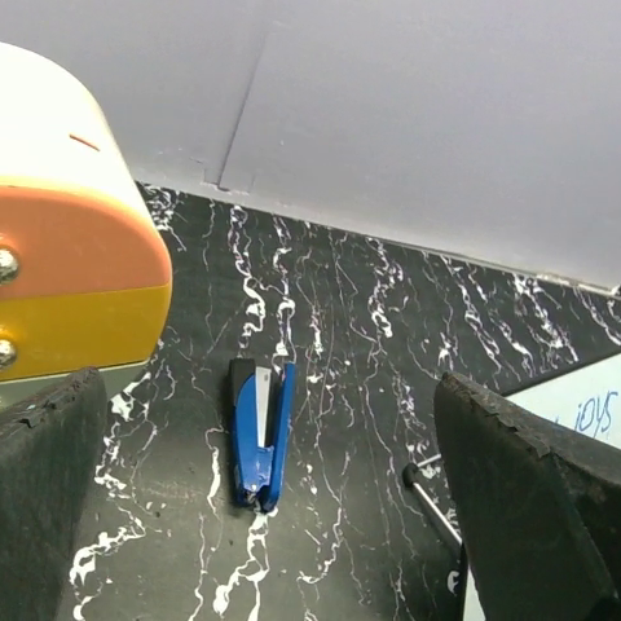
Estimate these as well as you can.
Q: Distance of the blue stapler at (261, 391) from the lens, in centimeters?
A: 53.7 cm
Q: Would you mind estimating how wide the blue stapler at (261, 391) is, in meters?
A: 0.048 m
